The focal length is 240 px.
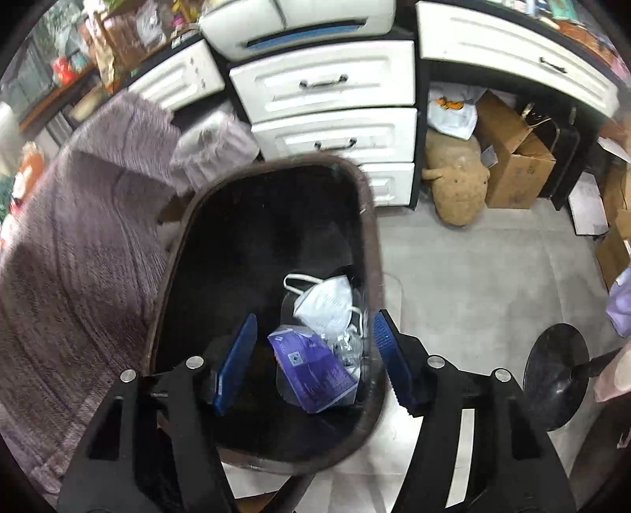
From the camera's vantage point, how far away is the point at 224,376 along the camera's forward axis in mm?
71

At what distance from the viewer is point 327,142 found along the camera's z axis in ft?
1.990

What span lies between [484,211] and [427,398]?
953 mm

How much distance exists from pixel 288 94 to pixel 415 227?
58.7 cm

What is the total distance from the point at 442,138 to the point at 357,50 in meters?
0.427

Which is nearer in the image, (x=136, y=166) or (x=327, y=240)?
(x=136, y=166)

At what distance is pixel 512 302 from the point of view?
58.3cm

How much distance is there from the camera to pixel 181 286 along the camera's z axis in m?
0.232

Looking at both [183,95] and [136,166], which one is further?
[183,95]

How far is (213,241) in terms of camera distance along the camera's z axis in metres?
0.294

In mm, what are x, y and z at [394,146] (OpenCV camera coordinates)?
(209, -295, 587)

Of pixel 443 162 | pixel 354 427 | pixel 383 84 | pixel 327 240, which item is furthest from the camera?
pixel 443 162

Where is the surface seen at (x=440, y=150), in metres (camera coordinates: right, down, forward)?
(0.393, -0.334, 0.649)

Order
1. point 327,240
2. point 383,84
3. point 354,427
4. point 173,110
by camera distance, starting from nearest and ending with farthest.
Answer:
point 354,427 → point 327,240 → point 383,84 → point 173,110

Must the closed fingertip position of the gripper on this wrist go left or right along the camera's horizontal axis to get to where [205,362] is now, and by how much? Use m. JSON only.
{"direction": "left", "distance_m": 0.040}

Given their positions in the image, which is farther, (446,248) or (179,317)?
(446,248)

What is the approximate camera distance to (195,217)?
0.262 m

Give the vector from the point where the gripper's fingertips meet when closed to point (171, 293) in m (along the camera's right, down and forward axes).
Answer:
(-0.151, 0.003, 0.085)

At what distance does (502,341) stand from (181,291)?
796 mm

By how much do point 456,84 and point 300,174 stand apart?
2.789ft

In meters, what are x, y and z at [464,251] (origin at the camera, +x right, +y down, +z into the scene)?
(0.496, -0.014, 0.709)

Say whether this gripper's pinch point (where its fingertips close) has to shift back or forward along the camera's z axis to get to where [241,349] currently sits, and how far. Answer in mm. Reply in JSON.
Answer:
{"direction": "back", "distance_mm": 39}

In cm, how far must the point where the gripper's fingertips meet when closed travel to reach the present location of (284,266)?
32.8

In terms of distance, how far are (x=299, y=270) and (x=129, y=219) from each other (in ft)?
1.060

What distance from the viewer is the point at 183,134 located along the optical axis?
58.8 cm

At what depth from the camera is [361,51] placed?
0.382 meters

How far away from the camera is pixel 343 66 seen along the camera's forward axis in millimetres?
422
